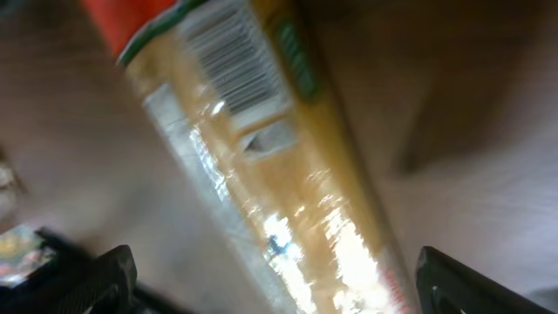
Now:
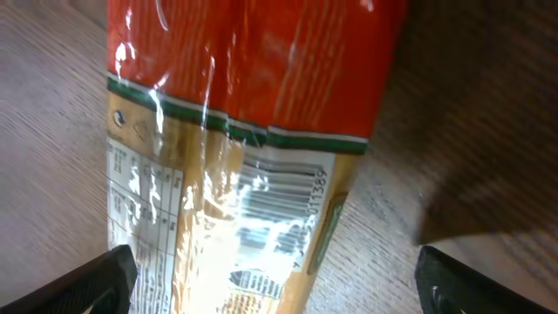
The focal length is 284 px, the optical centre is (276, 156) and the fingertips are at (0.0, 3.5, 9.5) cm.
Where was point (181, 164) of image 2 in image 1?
[164, 78]
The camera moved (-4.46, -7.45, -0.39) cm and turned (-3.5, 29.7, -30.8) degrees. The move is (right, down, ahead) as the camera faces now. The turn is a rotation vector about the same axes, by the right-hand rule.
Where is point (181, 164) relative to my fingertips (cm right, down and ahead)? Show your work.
In image 1: (164, 78)
Lens distortion: small
Without the rotation = (164, 78) rotated by (3.5, -29.7, 30.8) degrees = (30, -92)
Shift in y = -92 − 164 = -256 px
Pixels from centre = -92 − 156 = -248 px
Depth = (focal length × move down − pixels from centre × move ahead) / shift = (284 × (-7.45) − (-248) × (-0.39)) / (-256) = (-2115.8 − 96.72) / (-256) = -2212.52 / (-256) = 8.6 cm
Right of the camera = (x − centre x) × depth / focal length = (181 − 276) × 8.6 / 284 = -2.9 cm
Down from the camera = (y − centre y) × depth / focal length = (164 − 156) × 8.6 / 284 = 0.2 cm
From the fingertips = (right, down, depth) − fingertips = (-2.9, 0.2, 8.6) − (0.0, 3.5, 9.5) = (-2.9, -3.3, -0.9) cm
Between the fingers? no
